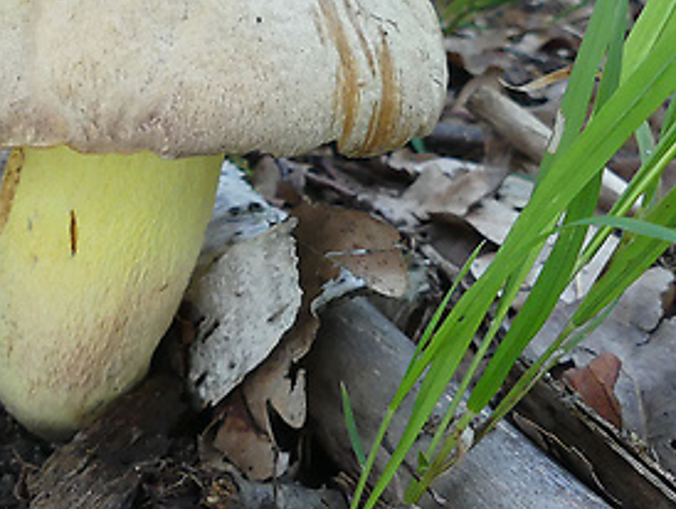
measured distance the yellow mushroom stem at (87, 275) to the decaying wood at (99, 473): 3.9 centimetres
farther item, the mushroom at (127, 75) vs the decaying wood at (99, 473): the decaying wood
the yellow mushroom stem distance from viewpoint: 22.0 centimetres
